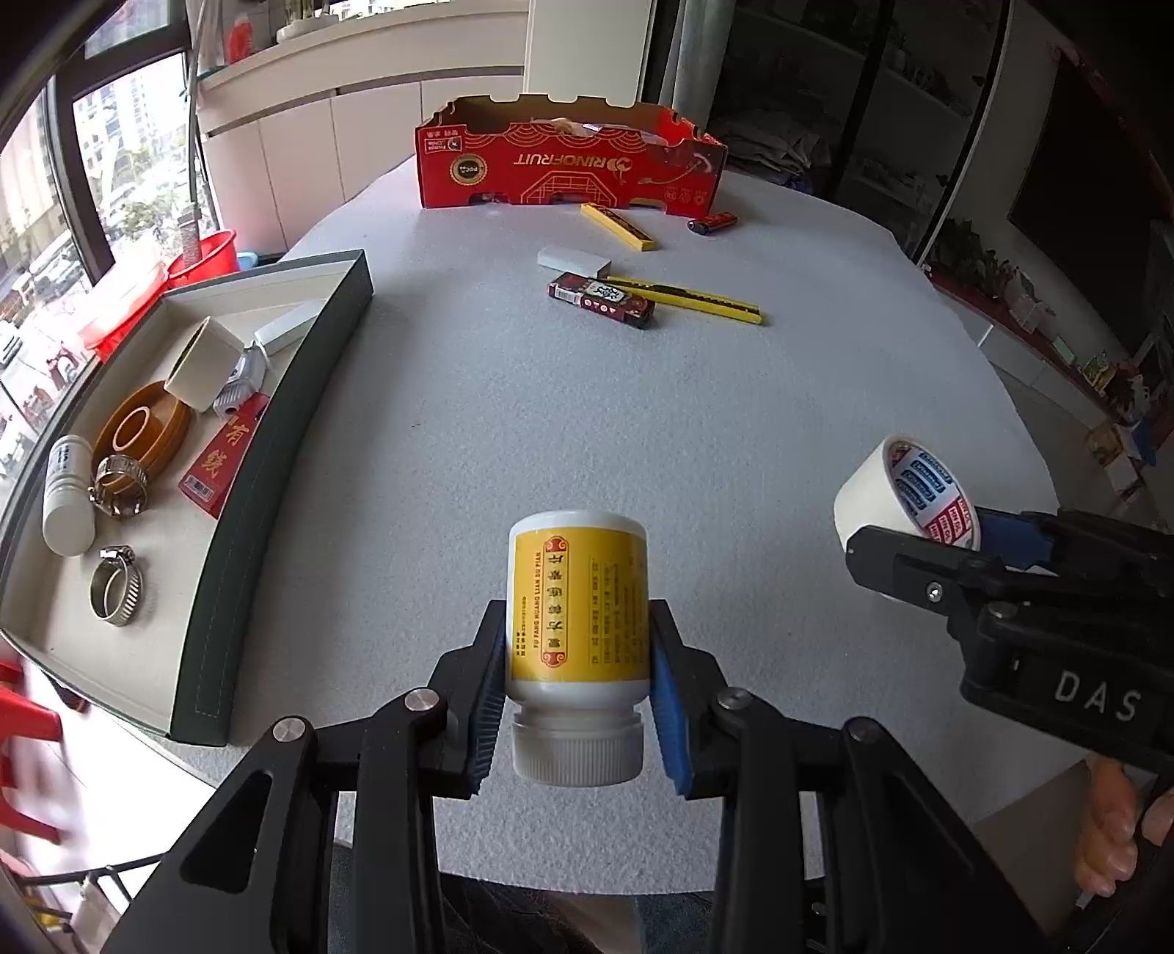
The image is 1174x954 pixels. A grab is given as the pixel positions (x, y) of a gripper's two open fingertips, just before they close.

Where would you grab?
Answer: [[533, 292], [668, 316]]

